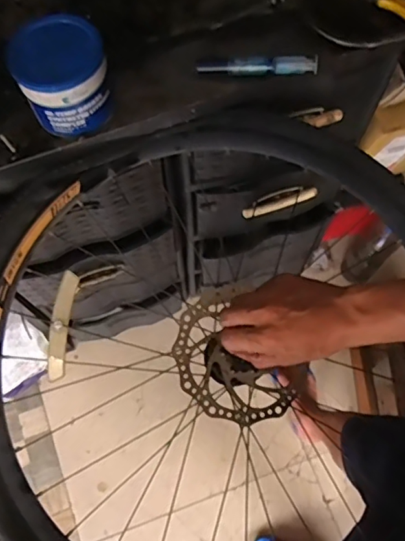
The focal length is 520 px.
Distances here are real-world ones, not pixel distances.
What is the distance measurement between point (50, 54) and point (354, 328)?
1.402 ft

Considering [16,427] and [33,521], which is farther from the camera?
[16,427]

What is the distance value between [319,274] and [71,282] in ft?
3.332

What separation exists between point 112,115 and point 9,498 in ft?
1.475

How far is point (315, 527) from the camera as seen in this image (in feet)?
4.176

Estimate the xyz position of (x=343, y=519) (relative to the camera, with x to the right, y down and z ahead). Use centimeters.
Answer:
(34.9, 61.4, 126.6)

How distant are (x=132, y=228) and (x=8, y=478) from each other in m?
0.419

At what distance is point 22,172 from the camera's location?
0.614 meters

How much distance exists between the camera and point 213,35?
2.171 feet

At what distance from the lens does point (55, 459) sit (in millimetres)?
1310

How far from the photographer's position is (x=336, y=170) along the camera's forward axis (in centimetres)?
68.3

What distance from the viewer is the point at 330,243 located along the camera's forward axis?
146.0cm

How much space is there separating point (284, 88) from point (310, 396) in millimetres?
854

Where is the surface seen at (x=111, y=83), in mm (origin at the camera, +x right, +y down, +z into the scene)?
(-113, -233, 648)

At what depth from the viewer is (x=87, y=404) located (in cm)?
133.9

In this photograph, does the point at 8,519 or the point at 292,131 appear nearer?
the point at 8,519

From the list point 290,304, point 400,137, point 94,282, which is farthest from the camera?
point 400,137

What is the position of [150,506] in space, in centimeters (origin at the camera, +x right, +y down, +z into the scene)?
(-13.3, 60.4, 130.2)

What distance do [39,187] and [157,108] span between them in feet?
0.569

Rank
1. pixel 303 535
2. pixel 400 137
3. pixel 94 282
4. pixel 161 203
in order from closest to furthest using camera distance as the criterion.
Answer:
pixel 161 203 → pixel 94 282 → pixel 400 137 → pixel 303 535

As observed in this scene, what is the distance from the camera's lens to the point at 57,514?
4.184ft

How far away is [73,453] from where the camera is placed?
1327 millimetres

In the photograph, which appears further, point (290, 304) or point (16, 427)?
point (16, 427)
